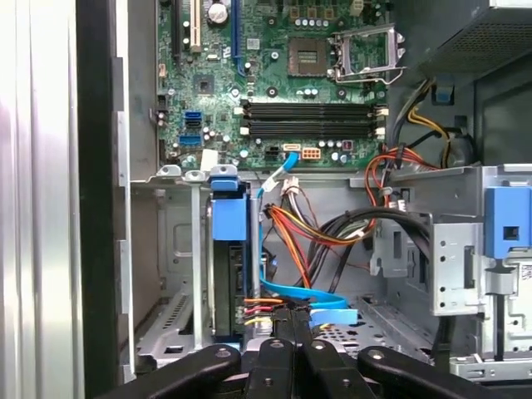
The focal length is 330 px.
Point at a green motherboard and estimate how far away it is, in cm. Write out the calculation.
Position in the image: (213, 85)
Edges: (158, 85), (384, 85)
Span in the image = 384 - 158 = 226 px
Real span: about 24.0 cm
Depth = focal length * real span / span in the image = 330 * 24.0 / 226 = 35.0 cm
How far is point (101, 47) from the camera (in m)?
0.186
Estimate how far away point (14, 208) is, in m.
0.186
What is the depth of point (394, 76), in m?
0.338
